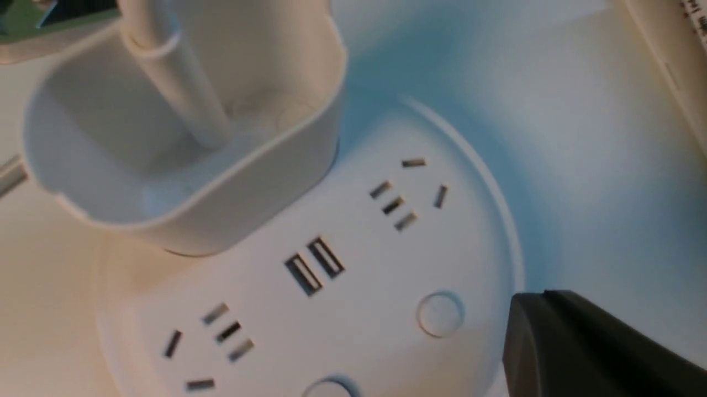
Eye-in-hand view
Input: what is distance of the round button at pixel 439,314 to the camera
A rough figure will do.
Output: The camera is separated from the round button at pixel 439,314 by 5 inches.
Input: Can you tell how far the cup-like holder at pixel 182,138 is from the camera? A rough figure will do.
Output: The range from the camera to the cup-like holder at pixel 182,138 is 6 inches.
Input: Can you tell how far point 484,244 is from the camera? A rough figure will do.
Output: Judging by eye, point 484,244 is 6 inches from the camera.
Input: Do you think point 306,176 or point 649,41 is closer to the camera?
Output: For point 306,176 versus point 649,41, closer to the camera is point 306,176.
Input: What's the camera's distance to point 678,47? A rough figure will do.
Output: Point 678,47 sits 8 inches from the camera.
